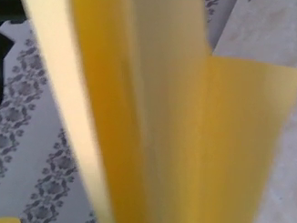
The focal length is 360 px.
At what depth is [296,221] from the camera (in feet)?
1.221

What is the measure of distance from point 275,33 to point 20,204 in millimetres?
630

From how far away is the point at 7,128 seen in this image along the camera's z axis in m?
0.791

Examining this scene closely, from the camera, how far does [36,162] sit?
80.4 centimetres

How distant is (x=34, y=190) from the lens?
2.651 ft

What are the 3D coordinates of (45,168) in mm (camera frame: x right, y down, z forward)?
(-216, 122, 806)

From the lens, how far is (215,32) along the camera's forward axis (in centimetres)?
80.8

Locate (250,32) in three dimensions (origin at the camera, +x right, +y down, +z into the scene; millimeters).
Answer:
(194, -152, 663)

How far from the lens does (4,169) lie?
0.799 metres

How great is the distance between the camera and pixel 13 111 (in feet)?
2.586

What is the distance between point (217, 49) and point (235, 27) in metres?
0.067

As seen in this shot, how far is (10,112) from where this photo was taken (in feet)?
2.585
